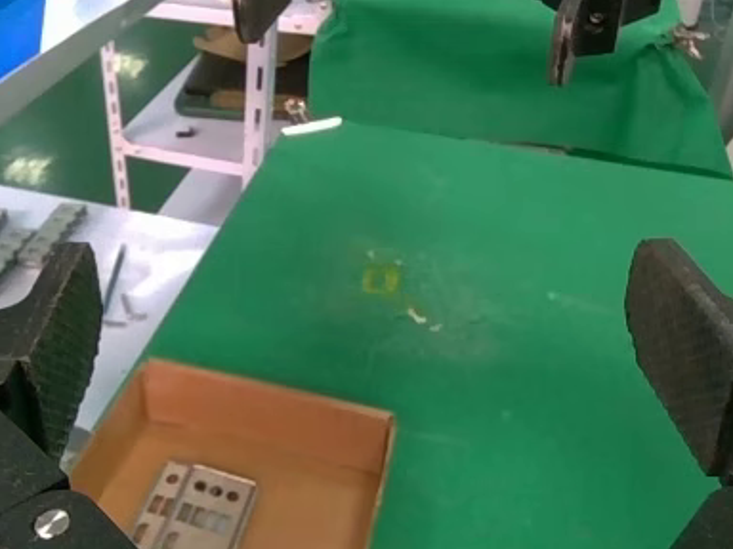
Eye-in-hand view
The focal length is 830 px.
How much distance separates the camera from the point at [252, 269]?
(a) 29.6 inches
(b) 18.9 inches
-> (a) 29.6 inches
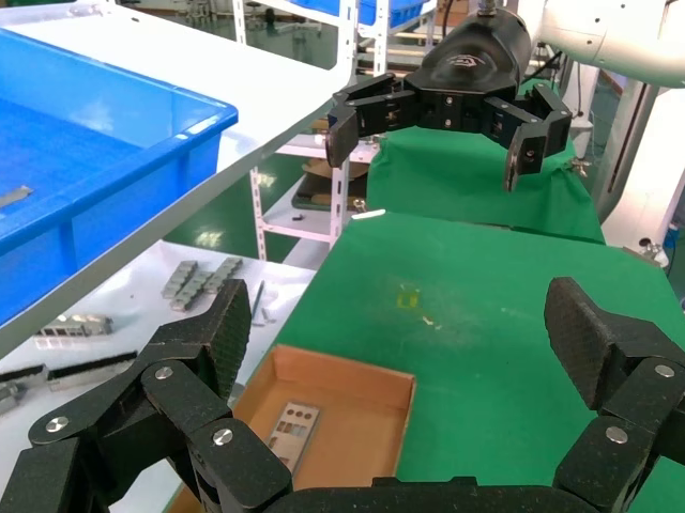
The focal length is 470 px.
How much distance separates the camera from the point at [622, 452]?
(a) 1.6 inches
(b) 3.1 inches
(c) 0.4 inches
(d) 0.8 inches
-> (b) 3.1 inches
